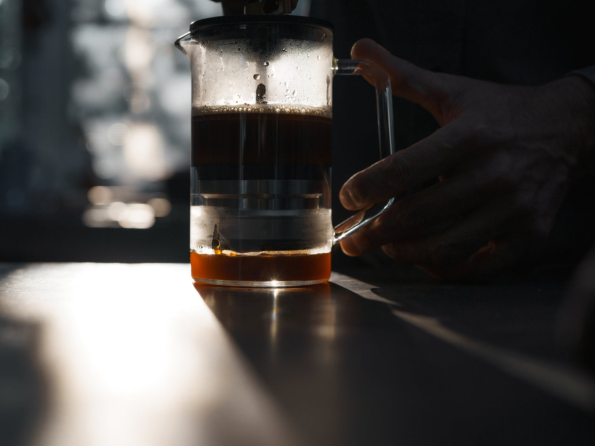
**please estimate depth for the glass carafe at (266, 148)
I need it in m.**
0.416 meters

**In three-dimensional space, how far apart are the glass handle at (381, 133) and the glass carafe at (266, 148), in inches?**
3.8 inches

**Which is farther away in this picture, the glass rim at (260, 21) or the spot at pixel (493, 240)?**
the spot at pixel (493, 240)

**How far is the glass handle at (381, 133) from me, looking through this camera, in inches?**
18.4 inches

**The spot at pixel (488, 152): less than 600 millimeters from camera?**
yes

